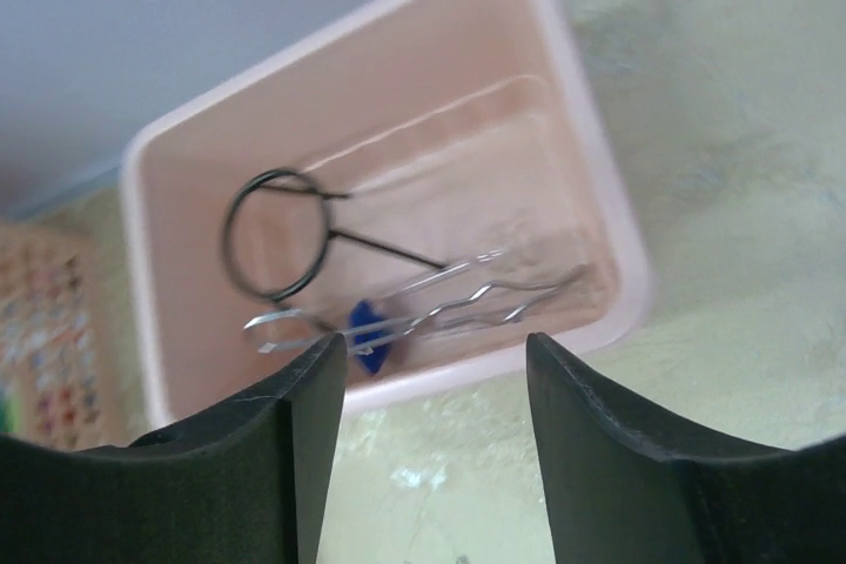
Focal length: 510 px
### Range to the pink bin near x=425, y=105, in centimeters?
It's 36.7 cm away.

### How far must I translate sideways so my jaws align with the pink bin, in centimeters?
Roughly 0.9 cm left.

